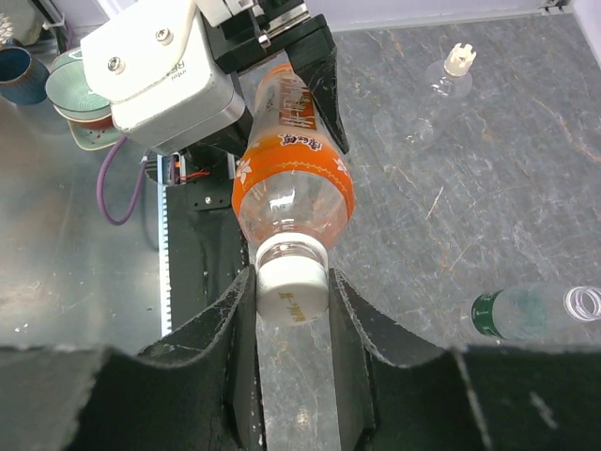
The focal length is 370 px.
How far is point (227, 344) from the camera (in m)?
0.08
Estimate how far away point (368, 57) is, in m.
0.70
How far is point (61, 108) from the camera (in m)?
0.54
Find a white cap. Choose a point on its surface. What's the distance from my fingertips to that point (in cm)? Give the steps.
Where the fingertips would meet: at (294, 277), depth ~ 14.9 cm
White cap: at (457, 63), depth ~ 47.6 cm
Ahead = object depth - fingertip depth = 47.6 - 14.9 = 32.7 cm
Right of the fingertips ~ 21.0 cm
Down from the fingertips ~ -23.4 cm
Total distance = sqrt(ahead**2 + right**2 + down**2) = sqrt(32.7**2 + 21.0**2 + (-23.4)**2) = 45.4 cm
